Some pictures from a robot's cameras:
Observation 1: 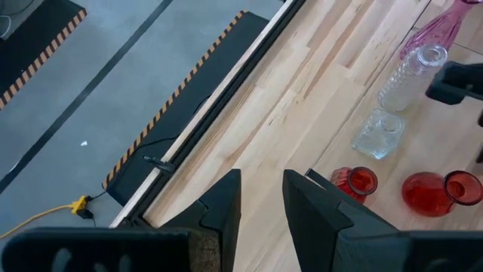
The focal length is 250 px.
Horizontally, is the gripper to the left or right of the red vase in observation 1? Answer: left
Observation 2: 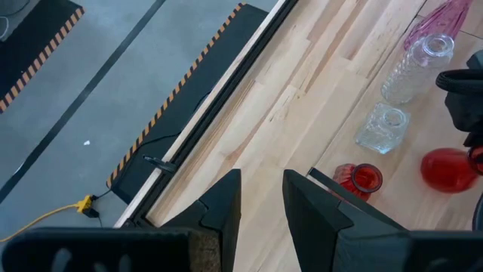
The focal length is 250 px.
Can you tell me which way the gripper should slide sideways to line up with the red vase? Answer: right
